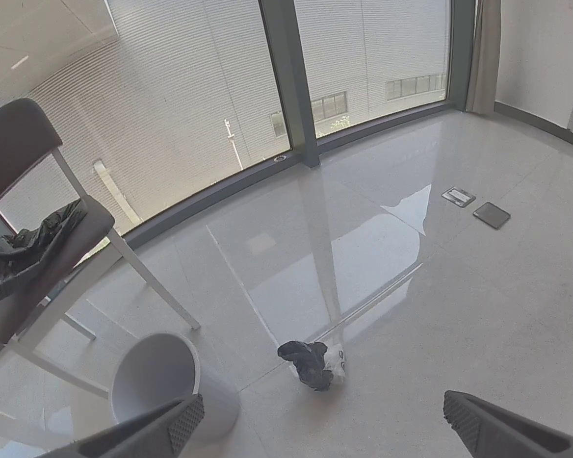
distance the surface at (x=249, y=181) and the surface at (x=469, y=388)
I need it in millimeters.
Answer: Straight line: 1250 millimeters.
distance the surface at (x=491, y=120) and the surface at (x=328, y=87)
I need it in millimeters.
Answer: Straight line: 1341 millimeters.
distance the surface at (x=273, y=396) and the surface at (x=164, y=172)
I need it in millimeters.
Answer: Straight line: 1069 millimeters.
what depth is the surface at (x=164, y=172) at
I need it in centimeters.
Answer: Looks like 116.4 centimeters.
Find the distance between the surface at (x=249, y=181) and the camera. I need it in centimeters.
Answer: 132.0 centimeters, roughly.
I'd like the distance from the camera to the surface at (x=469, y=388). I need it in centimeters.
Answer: 42.7 centimeters.
